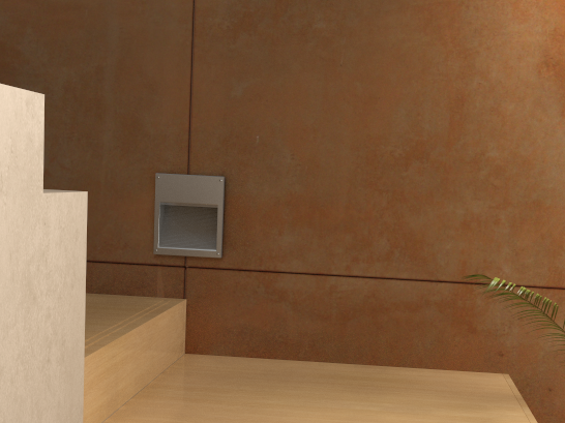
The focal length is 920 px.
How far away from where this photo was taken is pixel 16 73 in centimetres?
303

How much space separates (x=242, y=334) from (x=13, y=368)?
1.40 meters

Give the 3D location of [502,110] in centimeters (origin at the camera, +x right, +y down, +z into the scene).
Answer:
(68, -31, 285)

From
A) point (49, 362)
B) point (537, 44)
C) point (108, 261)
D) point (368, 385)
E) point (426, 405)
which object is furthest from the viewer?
point (108, 261)

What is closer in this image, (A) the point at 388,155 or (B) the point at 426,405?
(B) the point at 426,405

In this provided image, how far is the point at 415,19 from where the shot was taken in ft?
9.42

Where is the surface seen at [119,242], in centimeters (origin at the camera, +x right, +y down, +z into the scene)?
(-53, 10, 301)

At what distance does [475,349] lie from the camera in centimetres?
288

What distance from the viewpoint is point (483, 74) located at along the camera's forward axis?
285cm

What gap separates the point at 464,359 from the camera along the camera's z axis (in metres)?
2.89

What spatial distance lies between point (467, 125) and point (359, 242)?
19.5 inches

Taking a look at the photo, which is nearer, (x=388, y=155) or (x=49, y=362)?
(x=49, y=362)

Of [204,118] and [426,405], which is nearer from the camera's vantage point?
[426,405]

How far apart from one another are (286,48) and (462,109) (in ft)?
1.91

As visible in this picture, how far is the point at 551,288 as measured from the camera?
112 inches

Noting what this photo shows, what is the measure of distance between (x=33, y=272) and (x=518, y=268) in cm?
167

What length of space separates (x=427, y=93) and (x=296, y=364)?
95 centimetres

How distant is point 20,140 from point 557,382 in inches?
75.9

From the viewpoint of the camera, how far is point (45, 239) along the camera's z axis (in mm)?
1749

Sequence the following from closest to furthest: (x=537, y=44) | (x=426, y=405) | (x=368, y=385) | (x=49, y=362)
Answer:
(x=49, y=362) < (x=426, y=405) < (x=368, y=385) < (x=537, y=44)

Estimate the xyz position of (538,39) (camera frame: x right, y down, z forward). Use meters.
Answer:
(0.79, -0.53, 2.83)

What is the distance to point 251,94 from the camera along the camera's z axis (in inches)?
116

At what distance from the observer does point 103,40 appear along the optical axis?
2.99 metres
